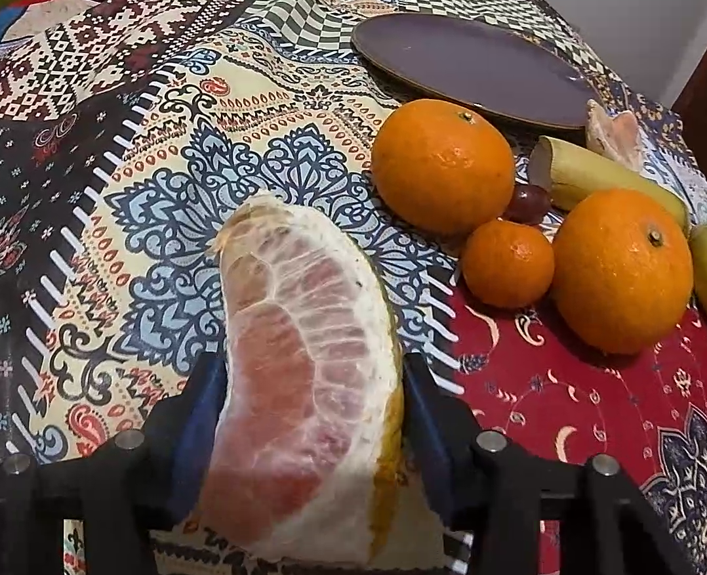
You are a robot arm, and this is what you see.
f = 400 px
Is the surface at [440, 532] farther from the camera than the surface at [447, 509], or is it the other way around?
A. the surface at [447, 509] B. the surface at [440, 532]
B
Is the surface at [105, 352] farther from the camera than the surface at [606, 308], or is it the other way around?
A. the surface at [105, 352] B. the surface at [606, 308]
B
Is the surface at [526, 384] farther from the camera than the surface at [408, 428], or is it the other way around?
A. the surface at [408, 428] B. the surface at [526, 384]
B
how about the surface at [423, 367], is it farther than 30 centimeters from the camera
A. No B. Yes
A
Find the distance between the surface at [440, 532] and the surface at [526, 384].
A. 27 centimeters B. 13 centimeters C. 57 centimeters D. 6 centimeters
D
